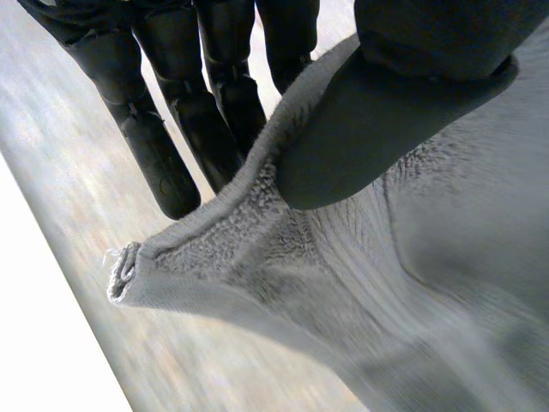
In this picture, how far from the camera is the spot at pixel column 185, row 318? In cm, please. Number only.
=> 56.3
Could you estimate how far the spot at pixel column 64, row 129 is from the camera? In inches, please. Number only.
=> 25.8
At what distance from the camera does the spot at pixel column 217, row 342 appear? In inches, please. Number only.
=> 21.7
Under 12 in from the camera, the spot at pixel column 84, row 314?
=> no
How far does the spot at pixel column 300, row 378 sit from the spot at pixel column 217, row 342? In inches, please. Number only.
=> 5.7
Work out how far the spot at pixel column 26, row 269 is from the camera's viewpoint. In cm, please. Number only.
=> 58.2
